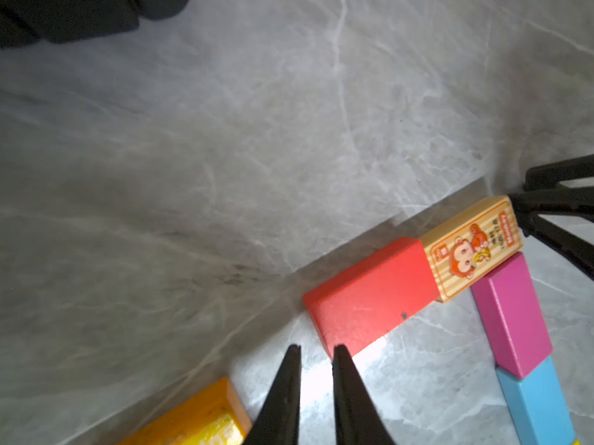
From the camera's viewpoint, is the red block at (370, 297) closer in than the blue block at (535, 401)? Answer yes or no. Yes.
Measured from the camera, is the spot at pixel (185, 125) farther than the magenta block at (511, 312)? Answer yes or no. No.
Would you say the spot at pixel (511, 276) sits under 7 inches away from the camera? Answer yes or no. Yes.
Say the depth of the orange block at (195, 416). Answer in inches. 3.8 inches.
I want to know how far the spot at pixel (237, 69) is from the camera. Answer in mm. 111 millimetres.
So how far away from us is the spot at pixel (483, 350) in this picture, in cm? 14.1 centimetres.
